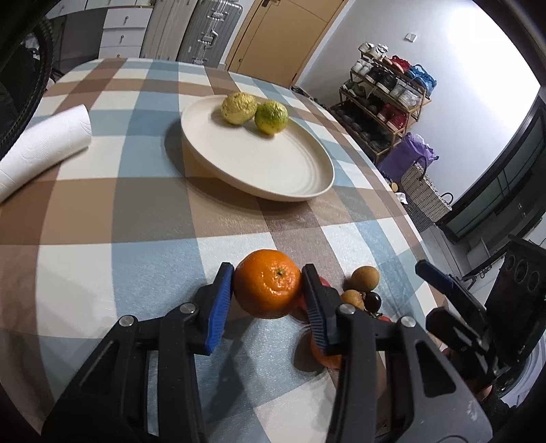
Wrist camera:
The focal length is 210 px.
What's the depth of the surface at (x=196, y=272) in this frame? ~15.6 centimeters.
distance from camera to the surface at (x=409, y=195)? ~108.4 centimeters.
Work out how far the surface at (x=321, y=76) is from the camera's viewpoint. ~228.2 centimeters.
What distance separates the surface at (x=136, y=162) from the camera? ~19.1 centimeters.
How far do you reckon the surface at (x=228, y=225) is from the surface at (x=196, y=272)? ~5.8 centimeters.
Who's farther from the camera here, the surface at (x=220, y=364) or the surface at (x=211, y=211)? The surface at (x=211, y=211).
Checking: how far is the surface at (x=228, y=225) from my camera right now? ~19.7 centimeters.
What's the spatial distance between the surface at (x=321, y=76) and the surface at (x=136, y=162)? ~287.7 centimeters.
